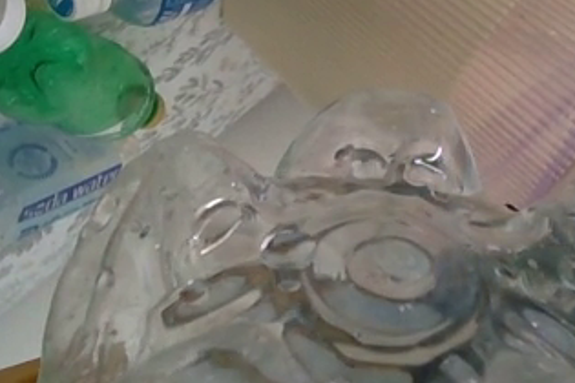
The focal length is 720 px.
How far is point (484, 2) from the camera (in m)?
0.426
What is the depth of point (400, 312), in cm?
6.8
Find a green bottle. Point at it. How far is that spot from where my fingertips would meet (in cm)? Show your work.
Where the fingertips would meet: pixel (353, 373), depth ≈ 9.4 cm
Green bottle: pixel (64, 77), depth ≈ 37.9 cm
Ahead = object depth − fingertip depth = 37.9 − 9.4 = 28.5 cm
Right of the fingertips ≈ -15.0 cm
Down from the fingertips ≈ -5.2 cm
Straight-line distance = √(ahead² + right² + down²) = √(28.5² + (-15.0)² + (-5.2)²) = 32.6 cm
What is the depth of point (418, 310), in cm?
6.9
